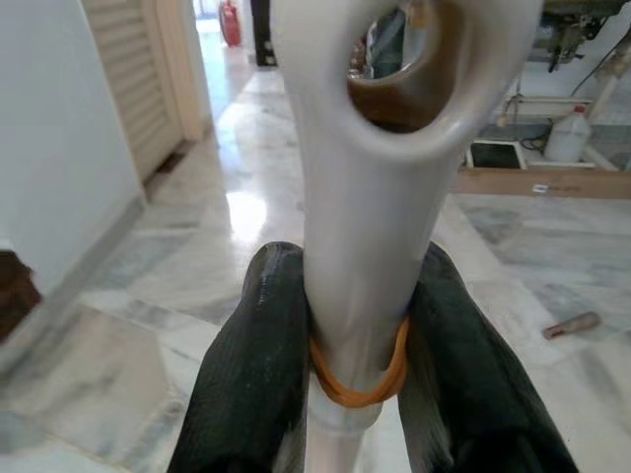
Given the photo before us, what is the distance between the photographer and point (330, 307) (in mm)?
71

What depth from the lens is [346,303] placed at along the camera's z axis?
2.71 inches

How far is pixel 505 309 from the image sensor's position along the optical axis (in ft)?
3.71

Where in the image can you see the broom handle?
[375, 197]

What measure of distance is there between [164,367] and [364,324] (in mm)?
1051

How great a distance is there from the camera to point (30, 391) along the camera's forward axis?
947 mm

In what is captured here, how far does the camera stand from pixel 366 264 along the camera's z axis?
64 mm

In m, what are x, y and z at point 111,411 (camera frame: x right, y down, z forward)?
(-0.470, 0.402, 0.907)

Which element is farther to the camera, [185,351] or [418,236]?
[185,351]

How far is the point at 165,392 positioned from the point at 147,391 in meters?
0.04

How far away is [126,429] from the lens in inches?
34.50

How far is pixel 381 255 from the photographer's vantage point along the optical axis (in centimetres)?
6.3

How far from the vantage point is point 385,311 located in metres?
0.07

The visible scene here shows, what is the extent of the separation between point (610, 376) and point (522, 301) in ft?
0.89

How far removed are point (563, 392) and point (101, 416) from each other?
3.450 ft

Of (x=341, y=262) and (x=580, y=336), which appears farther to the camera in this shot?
(x=580, y=336)

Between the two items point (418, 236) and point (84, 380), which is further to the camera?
point (84, 380)

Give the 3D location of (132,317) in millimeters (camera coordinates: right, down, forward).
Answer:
(-526, 237, 1130)
